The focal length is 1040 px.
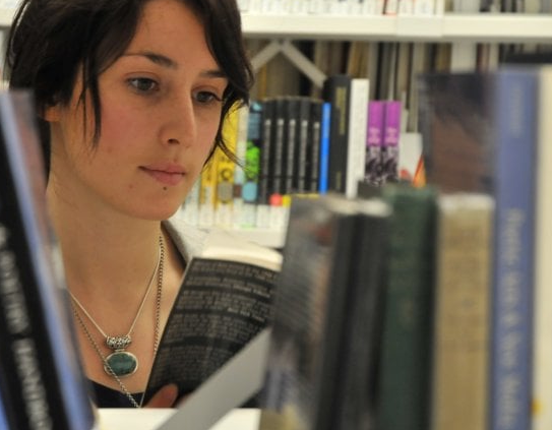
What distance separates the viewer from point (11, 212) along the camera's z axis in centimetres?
51

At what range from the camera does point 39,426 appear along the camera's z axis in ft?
1.71

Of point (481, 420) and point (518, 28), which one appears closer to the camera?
point (481, 420)

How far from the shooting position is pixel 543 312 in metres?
0.52

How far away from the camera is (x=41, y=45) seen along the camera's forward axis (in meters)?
1.51

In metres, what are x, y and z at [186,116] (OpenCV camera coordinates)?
(-0.12, -0.14, 1.45)

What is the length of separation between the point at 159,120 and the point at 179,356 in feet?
2.45

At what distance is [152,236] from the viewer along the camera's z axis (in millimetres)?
1623

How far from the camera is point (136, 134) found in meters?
1.45

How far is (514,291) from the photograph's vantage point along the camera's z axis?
515 mm

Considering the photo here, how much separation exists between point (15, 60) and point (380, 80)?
4.75 ft

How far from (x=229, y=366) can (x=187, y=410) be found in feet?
0.12

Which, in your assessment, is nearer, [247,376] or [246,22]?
[247,376]

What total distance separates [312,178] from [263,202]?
147 mm

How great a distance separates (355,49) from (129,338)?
1.48 metres

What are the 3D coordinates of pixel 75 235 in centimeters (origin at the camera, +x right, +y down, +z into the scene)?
(-30, 3, 157)

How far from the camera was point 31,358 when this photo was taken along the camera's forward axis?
0.52m

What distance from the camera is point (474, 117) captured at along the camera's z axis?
522 millimetres

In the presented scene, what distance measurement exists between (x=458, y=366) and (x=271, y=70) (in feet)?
7.91

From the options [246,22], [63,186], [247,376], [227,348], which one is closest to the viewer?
[247,376]

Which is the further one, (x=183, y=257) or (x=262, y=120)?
(x=262, y=120)

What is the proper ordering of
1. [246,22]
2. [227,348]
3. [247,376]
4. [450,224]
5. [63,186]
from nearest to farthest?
[450,224], [247,376], [227,348], [63,186], [246,22]

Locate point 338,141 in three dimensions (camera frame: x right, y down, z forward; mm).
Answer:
(160, -189, 2669)
